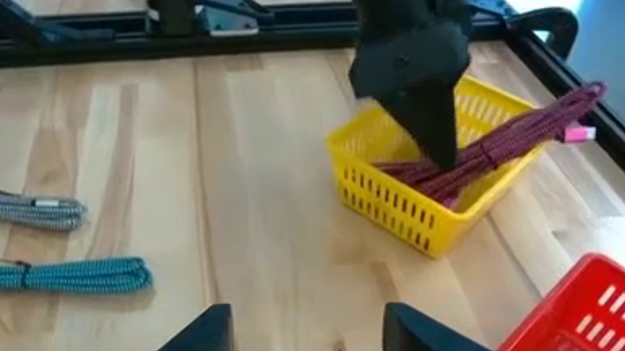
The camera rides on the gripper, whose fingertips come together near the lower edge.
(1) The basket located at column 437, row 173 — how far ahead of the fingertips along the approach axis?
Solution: 26.3 cm more.
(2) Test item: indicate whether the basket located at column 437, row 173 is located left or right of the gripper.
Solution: I'd say right.
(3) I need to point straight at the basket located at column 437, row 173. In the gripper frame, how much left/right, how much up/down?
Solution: Move 10.5 cm right and 2.7 cm down.
